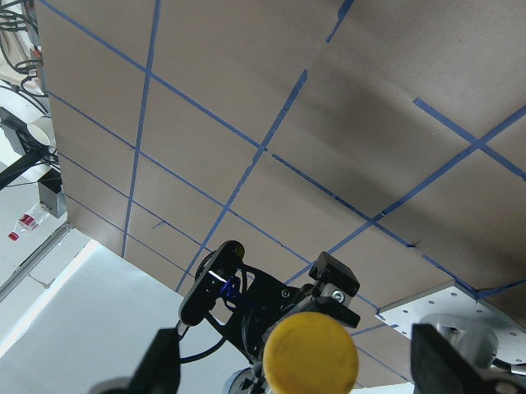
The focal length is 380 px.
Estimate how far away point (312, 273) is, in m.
0.358
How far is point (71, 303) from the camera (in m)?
1.996
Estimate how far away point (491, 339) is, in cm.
74.2
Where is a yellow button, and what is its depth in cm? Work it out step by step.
Position in the image: (309, 356)
Opposite edges: (264, 352), (356, 352)
Apparent size = 356 - 264 = 92 px
Physical size ≈ 3.9 cm
Distance from the camera = focal length · physical size / apparent size = 380 · 3.9 / 92 = 16.1 cm
